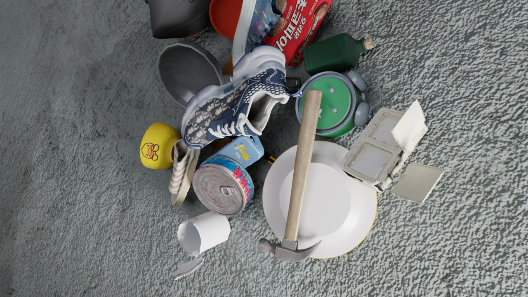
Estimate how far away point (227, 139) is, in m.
0.886
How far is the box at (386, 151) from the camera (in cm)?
62.1
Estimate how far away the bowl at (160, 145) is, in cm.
92.8
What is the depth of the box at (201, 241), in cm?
80.5
